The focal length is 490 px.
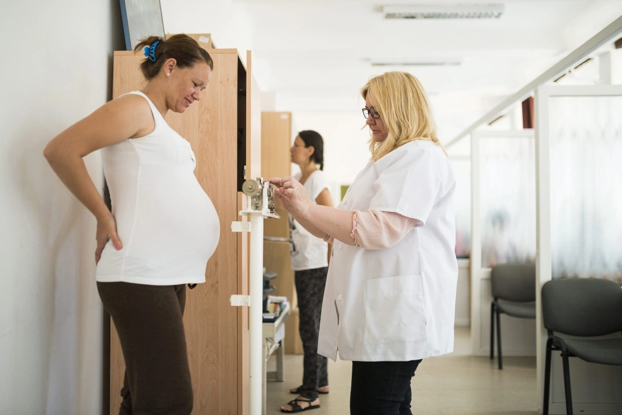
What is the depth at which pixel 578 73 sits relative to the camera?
593 centimetres

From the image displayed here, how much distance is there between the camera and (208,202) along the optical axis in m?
1.58

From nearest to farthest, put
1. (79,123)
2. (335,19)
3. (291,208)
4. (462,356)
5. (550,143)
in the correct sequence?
(79,123), (291,208), (550,143), (462,356), (335,19)

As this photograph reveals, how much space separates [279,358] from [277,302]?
0.42 meters

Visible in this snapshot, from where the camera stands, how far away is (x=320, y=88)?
803 cm

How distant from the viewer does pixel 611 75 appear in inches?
187

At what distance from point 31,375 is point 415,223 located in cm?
129

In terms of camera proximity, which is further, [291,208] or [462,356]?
[462,356]

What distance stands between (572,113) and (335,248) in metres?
2.33

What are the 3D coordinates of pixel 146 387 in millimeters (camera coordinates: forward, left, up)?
(1312, 442, -483)

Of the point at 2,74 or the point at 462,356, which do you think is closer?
the point at 2,74

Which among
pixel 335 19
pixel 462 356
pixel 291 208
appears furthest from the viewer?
pixel 335 19

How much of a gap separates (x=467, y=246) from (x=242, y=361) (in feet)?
15.4

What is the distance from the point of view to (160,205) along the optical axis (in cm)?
137

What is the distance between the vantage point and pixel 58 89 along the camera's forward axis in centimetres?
171

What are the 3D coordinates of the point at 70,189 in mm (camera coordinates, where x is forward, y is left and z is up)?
(1303, 639, 48)

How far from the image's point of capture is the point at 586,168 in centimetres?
307

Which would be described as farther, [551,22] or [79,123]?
[551,22]

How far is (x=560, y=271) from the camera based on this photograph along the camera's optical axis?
307 cm

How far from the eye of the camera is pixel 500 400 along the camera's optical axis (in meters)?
3.18

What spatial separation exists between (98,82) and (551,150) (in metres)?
2.64

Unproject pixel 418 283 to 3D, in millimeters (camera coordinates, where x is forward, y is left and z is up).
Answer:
(1343, -296, -208)

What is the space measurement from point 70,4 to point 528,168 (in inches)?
156
